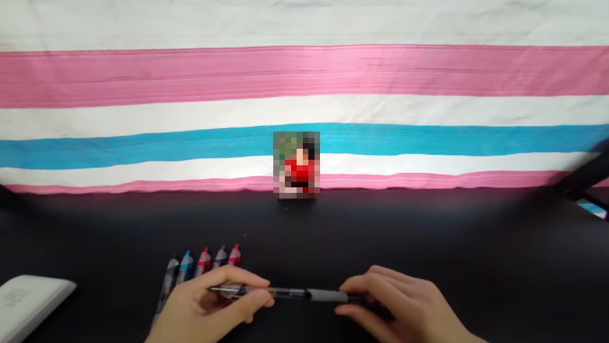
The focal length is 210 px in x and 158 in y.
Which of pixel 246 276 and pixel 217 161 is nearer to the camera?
pixel 246 276

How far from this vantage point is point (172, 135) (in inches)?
12.76

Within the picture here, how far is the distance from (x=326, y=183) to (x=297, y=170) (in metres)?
0.081

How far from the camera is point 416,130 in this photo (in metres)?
0.353

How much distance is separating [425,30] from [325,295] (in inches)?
15.36

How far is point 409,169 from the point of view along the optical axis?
419 mm

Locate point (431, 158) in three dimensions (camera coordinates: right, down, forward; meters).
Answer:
(0.237, -0.031, 0.404)

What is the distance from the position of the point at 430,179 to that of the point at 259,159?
34.7 centimetres

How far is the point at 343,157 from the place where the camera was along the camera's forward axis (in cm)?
39.9

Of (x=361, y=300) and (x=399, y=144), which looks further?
(x=399, y=144)

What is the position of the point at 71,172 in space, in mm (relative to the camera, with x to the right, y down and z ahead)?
(-396, 3, 347)

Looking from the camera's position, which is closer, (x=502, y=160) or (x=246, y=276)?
(x=246, y=276)

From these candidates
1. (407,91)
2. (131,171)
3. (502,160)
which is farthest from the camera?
(502,160)

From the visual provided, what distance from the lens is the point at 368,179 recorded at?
1.431 ft

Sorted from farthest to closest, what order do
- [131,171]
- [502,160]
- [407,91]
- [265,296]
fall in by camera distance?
[502,160], [131,171], [407,91], [265,296]

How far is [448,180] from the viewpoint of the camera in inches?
17.60

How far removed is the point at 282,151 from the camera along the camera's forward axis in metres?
0.350

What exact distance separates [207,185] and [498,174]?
23.64 inches

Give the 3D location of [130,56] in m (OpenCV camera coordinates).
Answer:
(-0.186, -0.161, 0.226)

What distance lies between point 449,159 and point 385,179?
0.123m

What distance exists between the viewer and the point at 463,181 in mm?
457

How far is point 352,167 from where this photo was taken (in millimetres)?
415

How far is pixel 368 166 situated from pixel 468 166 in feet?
0.640
